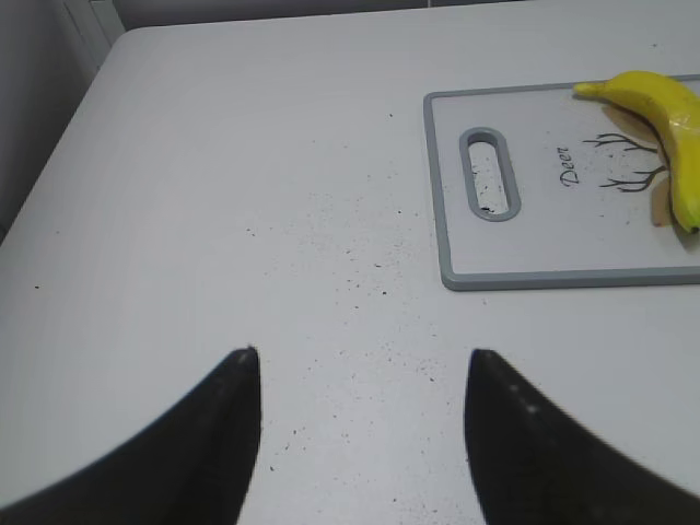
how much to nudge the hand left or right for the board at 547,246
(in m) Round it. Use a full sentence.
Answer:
Laterally, the board at 547,246 lies away from the gripper tips by 0.14 meters to the right.
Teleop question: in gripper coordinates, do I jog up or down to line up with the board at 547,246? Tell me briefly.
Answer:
You'd move down.
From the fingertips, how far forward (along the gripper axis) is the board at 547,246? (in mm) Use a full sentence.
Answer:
Projected onto the approach axis, the distance from the fingertips to the board at 547,246 comes to 273 millimeters.
